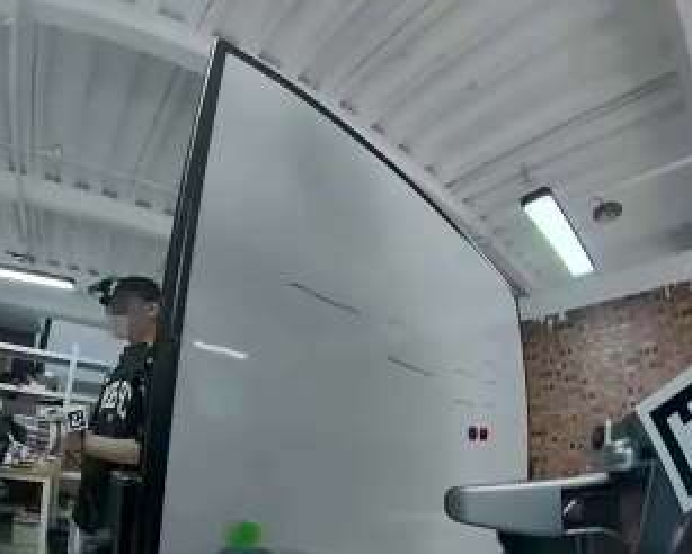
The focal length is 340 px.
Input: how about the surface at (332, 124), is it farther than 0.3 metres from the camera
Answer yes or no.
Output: yes
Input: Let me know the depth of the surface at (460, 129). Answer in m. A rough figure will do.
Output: Close to 2.27 metres.
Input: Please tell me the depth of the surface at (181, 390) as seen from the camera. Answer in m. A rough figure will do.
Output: The depth is 0.25 metres.
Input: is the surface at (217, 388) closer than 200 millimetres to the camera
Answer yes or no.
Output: no
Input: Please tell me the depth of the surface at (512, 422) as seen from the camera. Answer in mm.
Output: 940 millimetres.
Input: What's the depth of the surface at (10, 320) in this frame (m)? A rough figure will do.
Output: I'd estimate 2.86 metres.
